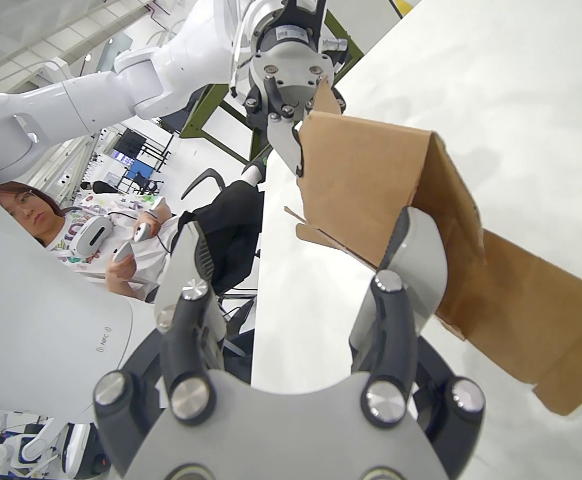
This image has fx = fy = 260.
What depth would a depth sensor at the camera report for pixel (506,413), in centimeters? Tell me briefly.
Somewhere near 17.9 cm.
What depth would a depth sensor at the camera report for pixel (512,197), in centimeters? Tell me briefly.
Somewhere near 22.1 cm.
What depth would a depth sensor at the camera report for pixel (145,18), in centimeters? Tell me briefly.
Somewhere near 502.4 cm.
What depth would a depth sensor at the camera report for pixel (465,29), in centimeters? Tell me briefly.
Somewhere near 32.0 cm.
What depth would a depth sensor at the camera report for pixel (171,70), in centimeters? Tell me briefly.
Somewhere near 34.8 cm.
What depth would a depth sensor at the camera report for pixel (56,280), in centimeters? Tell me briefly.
Somewhere near 39.0 cm.
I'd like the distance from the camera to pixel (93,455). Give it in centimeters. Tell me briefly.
Depth: 201.8 cm.
